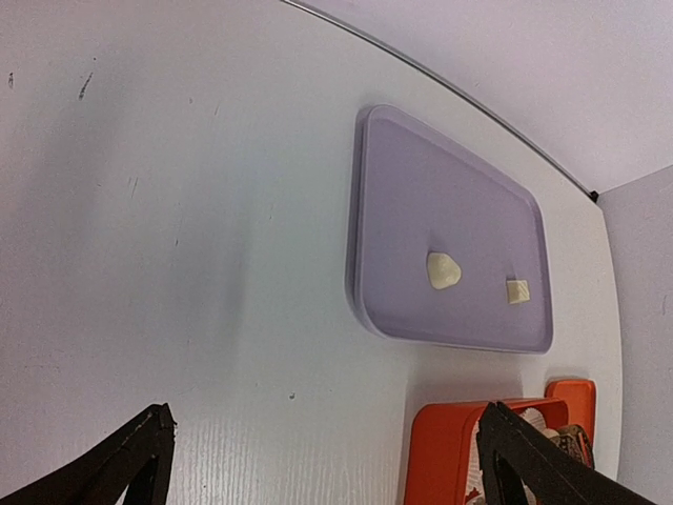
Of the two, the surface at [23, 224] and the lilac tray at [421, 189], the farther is the lilac tray at [421, 189].
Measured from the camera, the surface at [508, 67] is 423mm away.
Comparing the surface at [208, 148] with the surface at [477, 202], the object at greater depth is the surface at [477, 202].
